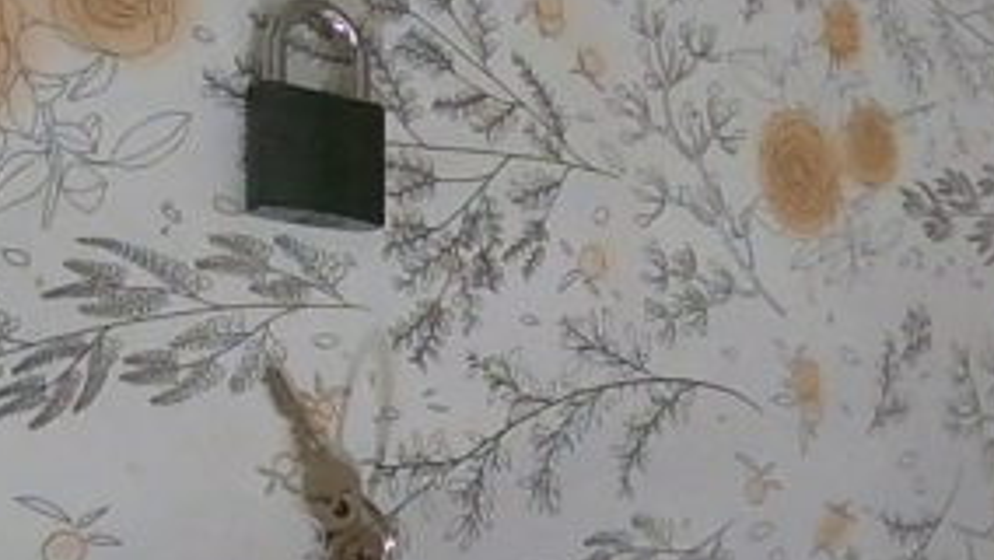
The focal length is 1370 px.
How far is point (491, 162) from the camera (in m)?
0.35
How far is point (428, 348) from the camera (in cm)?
33.2
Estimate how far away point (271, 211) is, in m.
0.30
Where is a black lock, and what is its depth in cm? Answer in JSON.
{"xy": [309, 145], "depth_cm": 29.8}
